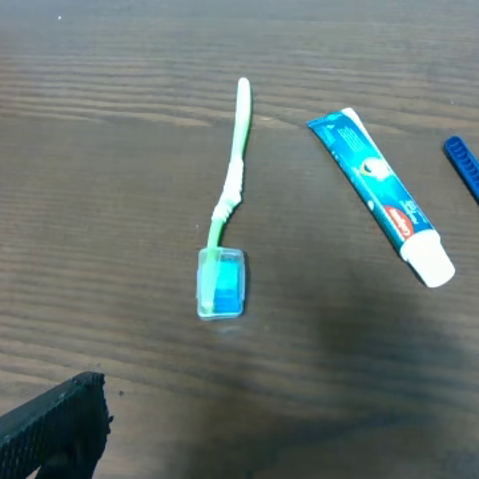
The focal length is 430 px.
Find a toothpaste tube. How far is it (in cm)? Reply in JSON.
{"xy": [341, 131], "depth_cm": 26.9}
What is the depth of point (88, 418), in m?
0.088
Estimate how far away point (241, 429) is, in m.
0.188
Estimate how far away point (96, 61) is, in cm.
34.8
